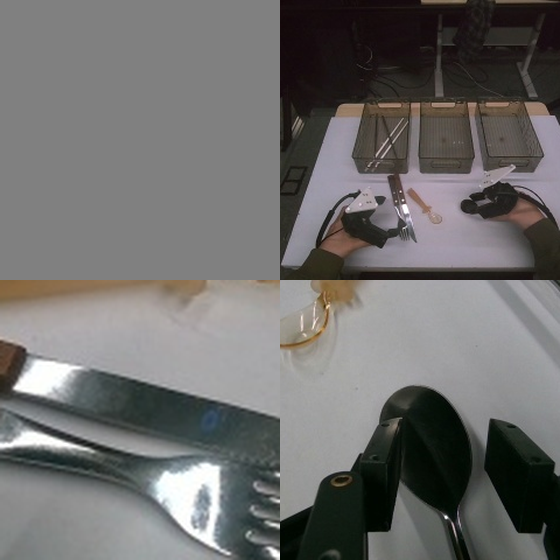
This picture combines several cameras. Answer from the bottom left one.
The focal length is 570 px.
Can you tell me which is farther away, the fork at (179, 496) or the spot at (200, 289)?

spot at (200, 289)

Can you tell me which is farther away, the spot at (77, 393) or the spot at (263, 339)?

spot at (263, 339)

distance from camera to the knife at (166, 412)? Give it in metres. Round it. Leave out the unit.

0.15

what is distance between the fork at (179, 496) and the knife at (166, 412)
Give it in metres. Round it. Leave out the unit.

0.02

